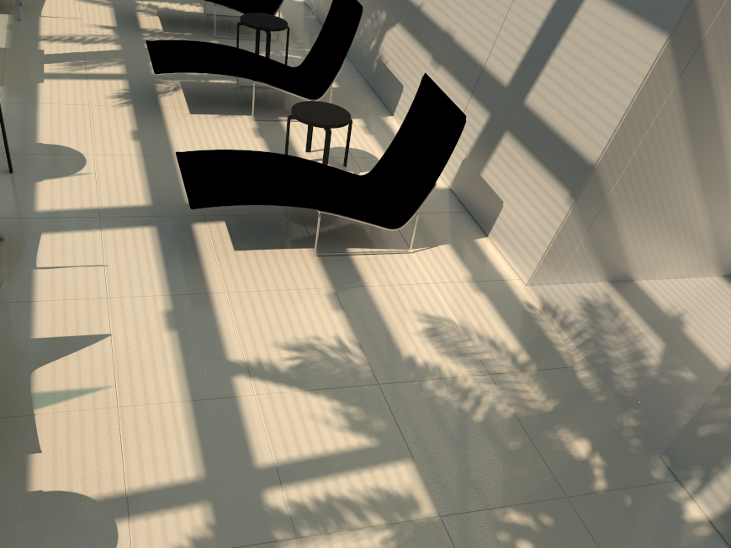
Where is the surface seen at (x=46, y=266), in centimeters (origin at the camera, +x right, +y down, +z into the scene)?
(-229, -5, 538)

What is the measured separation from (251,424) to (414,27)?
19.0 feet

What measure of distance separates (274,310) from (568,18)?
330 cm

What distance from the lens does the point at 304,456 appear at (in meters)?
4.14

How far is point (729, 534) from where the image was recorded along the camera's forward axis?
4.03 metres

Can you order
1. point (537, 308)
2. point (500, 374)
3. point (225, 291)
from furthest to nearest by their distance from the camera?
point (537, 308)
point (225, 291)
point (500, 374)

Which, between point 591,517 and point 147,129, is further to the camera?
point 147,129

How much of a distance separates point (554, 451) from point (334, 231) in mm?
2825

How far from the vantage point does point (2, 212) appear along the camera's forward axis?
5.91 metres

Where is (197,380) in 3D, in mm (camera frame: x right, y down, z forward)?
(-1060, 662, 4574)

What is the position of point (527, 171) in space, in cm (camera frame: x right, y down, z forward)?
(135, -83, 640)

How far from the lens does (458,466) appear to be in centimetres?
426

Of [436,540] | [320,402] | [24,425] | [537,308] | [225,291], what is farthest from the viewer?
[537,308]

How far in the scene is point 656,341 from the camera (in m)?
5.73

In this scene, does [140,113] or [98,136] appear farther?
[140,113]

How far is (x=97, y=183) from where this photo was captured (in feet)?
21.4

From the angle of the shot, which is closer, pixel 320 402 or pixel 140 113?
pixel 320 402

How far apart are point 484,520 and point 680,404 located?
1987 millimetres

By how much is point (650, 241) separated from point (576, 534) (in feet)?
10.3

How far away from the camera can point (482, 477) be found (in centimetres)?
421

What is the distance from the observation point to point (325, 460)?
13.6 ft

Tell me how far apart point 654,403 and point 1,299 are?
4529 millimetres

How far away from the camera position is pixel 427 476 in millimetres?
4155
